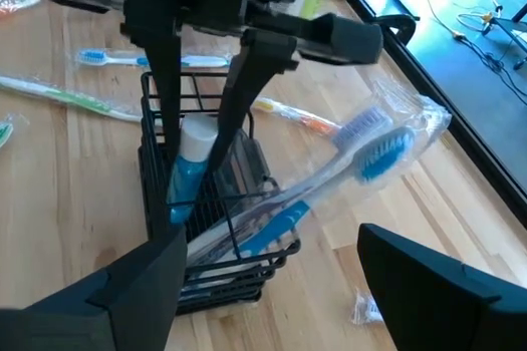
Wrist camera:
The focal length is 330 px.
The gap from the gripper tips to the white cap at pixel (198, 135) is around 0.093 m.
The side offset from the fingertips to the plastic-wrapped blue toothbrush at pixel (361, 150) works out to 0.042 m right.
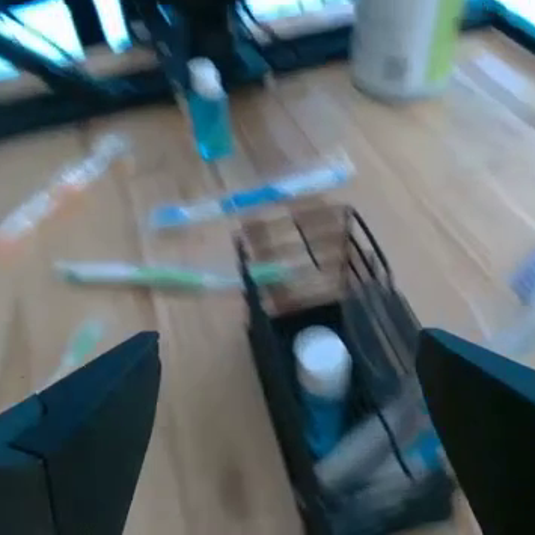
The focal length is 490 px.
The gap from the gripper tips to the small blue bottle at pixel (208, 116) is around 0.390 m.
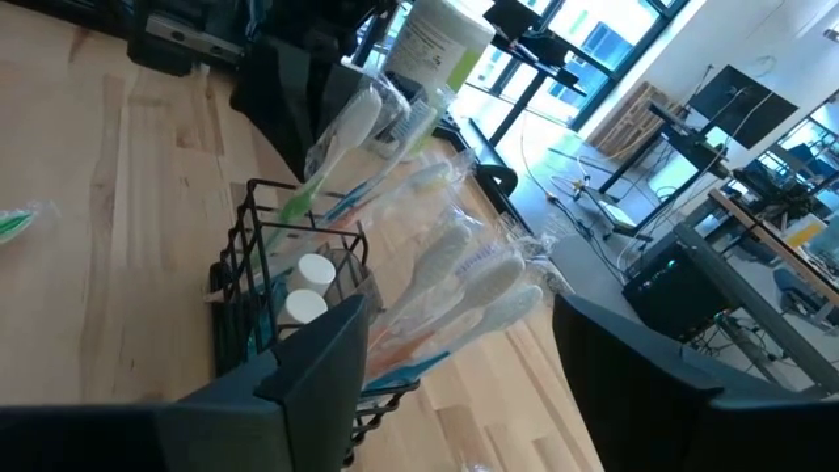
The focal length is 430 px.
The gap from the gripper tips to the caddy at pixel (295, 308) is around 0.131 m.
